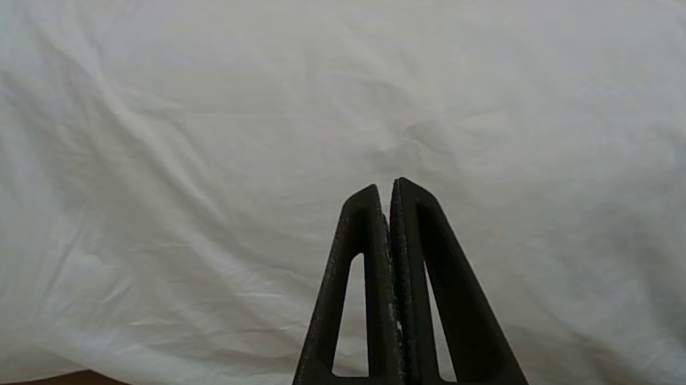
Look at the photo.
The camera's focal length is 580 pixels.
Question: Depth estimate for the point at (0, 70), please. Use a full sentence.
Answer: Measured from the camera, the point at (0, 70) is 55 centimeters away.

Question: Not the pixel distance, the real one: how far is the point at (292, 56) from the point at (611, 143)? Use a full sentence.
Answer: The point at (292, 56) and the point at (611, 143) sit about 29 centimeters from each other.

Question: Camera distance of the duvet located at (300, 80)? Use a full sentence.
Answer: Measured from the camera, the duvet located at (300, 80) is 54 centimeters away.

